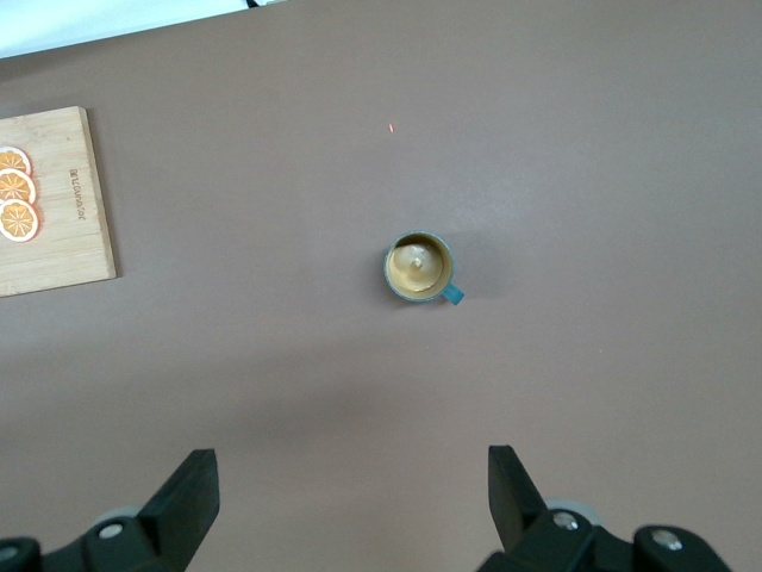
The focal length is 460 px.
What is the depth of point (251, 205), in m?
0.65
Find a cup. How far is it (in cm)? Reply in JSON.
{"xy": [419, 265], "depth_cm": 63.6}
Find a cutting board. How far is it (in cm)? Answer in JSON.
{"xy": [67, 253], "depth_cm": 63.6}
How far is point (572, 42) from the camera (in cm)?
61.2
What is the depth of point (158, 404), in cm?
66.7
